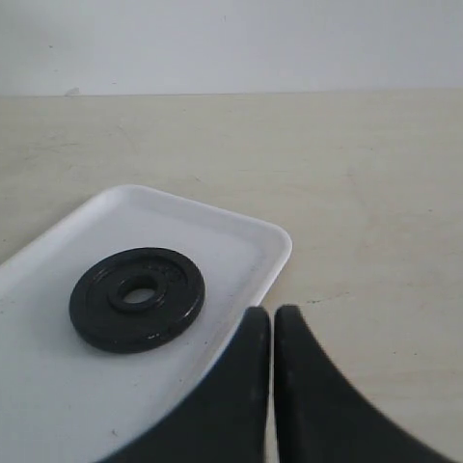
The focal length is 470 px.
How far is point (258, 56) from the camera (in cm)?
62.8
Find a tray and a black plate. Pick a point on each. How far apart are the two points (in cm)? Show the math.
Tray: at (217, 242), depth ≈ 40.7 cm
Black plate: at (137, 298), depth ≈ 35.3 cm
Difference across the image ≈ 6.4 cm
Depth difference = 40.7 - 35.3 = 5.4 cm
Distance = √(difference across the image² + depth difference²) = √(6.4² + 5.4²) = 8.4 cm
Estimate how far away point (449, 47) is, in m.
0.633
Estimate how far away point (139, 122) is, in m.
0.589
